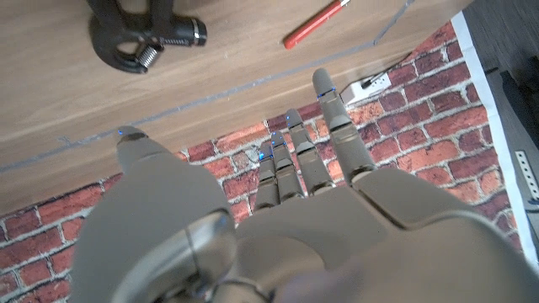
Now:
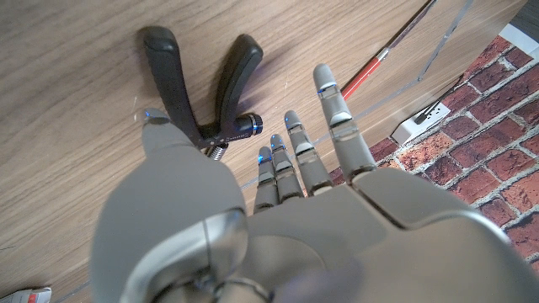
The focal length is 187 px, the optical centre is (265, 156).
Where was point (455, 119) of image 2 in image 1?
[392, 93]
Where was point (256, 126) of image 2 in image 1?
[198, 35]
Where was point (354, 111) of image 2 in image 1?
[310, 56]
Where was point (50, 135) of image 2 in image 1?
out of view
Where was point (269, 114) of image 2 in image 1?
[216, 26]
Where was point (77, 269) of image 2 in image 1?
out of view
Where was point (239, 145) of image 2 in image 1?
[179, 54]
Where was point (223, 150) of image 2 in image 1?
[157, 53]
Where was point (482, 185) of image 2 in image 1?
[388, 151]
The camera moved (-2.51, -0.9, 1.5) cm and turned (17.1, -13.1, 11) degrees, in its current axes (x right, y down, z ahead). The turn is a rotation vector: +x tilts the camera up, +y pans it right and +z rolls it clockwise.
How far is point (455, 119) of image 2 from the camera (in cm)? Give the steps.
In image 1: (392, 93)
Lens distortion: small, but non-square pixels can throw off triangulation
Depth: about 61.7 cm
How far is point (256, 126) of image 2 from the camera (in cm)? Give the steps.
In image 1: (198, 35)
Lens distortion: small, but non-square pixels can throw off triangulation
Depth: about 22.1 cm
